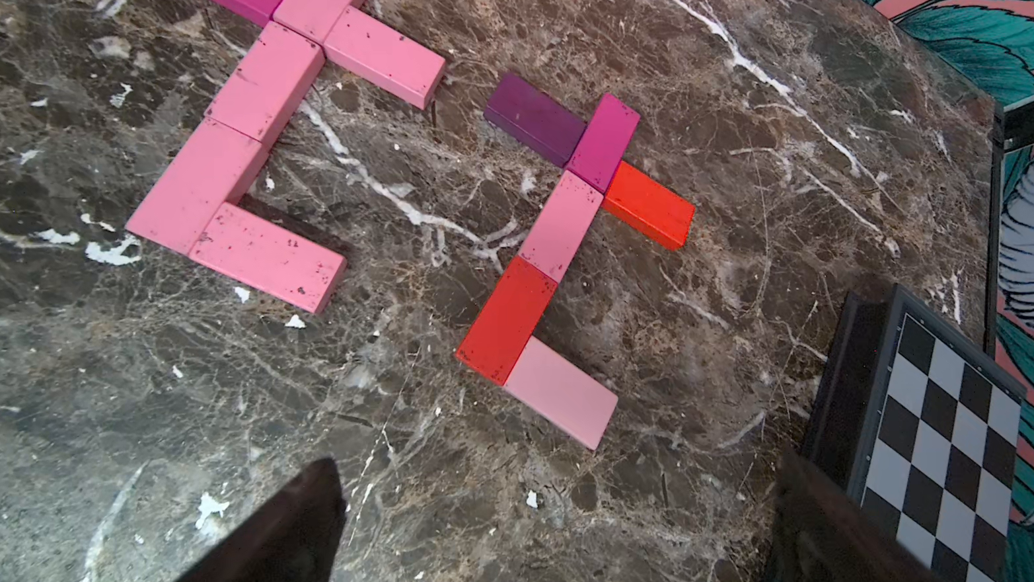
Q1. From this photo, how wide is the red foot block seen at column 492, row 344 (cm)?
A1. 2.9 cm

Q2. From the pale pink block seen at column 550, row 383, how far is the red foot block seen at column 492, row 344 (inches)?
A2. 1.5 in

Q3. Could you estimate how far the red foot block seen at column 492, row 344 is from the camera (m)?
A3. 0.238 m

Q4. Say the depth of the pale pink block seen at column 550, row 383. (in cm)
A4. 24.1 cm

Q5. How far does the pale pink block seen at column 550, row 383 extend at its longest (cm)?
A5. 6.0 cm

